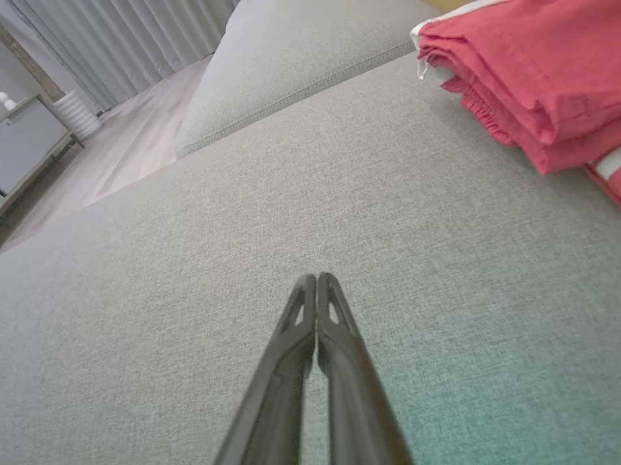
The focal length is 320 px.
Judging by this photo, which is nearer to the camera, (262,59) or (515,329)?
(515,329)

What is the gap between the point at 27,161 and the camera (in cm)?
217.7

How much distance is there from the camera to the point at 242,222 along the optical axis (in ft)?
0.791

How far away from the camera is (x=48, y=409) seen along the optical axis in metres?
0.197

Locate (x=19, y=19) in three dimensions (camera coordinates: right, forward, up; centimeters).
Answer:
(-261.9, 287.2, 192.3)

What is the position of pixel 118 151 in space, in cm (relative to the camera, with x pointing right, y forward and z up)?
(-128.9, 217.6, 54.2)

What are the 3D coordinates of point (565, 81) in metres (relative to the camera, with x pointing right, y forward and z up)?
(0.116, 0.146, 0.069)

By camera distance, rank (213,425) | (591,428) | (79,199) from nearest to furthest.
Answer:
(591,428)
(213,425)
(79,199)

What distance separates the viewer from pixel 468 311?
13.9 cm

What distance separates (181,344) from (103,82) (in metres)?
4.150

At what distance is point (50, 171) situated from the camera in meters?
2.690

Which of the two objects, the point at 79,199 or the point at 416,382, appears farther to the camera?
the point at 79,199

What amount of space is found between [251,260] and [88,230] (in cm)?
26.5

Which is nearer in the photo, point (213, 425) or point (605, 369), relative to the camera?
point (605, 369)

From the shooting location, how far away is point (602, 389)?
104 mm

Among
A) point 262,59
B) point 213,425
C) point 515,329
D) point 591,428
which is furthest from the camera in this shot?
point 262,59

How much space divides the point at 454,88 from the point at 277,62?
0.470m

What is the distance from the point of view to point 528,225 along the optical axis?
155 millimetres

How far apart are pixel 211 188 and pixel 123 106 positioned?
3.742 m

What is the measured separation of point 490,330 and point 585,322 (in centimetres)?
3.5

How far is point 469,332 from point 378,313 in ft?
0.134

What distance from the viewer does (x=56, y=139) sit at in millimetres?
2489

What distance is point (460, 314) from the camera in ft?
0.457
